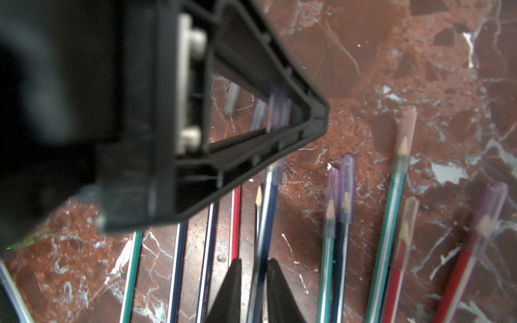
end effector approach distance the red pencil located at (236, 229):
4.6 cm.
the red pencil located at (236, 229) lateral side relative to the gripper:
Left.
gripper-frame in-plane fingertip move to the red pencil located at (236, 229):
Left 1.5 cm and down 2.2 cm.
